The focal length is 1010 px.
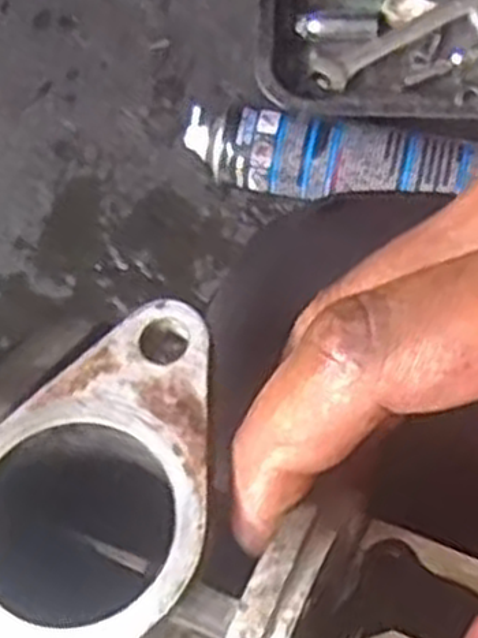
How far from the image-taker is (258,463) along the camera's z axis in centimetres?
18.2

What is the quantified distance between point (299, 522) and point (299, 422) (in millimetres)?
21

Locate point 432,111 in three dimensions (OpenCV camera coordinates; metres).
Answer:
(0.147, -0.157, 0.780)

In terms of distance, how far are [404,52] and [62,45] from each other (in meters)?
0.284

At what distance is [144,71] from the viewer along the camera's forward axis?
842mm

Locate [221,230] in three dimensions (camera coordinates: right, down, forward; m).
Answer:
(-0.013, -0.068, 0.791)

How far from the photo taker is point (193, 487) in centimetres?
18.4

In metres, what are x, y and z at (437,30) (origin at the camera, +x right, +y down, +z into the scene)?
(0.160, -0.230, 0.825)

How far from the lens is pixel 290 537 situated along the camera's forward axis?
18.2cm

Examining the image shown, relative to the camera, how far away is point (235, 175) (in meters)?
0.765

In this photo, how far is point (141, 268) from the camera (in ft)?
2.569

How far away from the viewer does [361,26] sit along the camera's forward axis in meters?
0.830

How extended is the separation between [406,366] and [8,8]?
2.584 feet

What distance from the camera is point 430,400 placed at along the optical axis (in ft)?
0.561

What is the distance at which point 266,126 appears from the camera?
2.459ft

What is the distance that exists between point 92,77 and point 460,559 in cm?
69.5

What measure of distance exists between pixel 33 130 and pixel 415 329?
710mm

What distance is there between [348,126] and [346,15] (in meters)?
0.132
